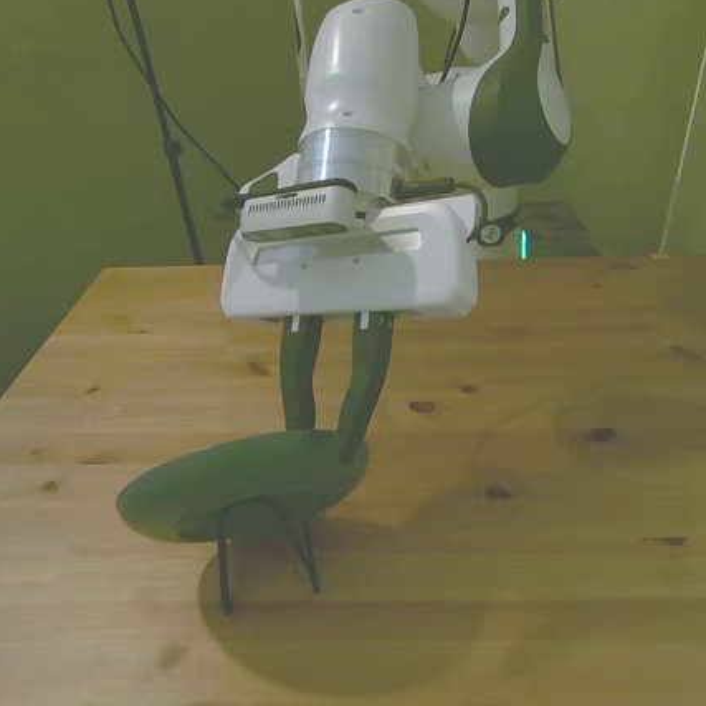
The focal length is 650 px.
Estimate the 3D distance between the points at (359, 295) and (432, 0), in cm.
36.6
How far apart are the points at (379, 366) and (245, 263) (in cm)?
13.8
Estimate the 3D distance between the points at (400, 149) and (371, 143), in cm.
2.5
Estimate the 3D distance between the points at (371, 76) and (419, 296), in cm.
16.6
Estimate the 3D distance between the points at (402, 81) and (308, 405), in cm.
24.4
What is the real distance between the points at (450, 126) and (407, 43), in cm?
6.9
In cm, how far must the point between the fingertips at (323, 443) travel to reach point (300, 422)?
2.4
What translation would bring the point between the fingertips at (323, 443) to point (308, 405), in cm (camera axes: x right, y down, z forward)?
-1.3, -2.3, 2.0
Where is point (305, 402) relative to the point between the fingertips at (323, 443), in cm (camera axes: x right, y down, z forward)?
-1.5, -2.6, 1.6
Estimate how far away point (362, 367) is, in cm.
42.8
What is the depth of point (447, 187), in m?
0.439
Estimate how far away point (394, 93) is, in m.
0.466
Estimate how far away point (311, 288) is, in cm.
45.6
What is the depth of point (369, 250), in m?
0.440
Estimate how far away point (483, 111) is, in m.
0.487
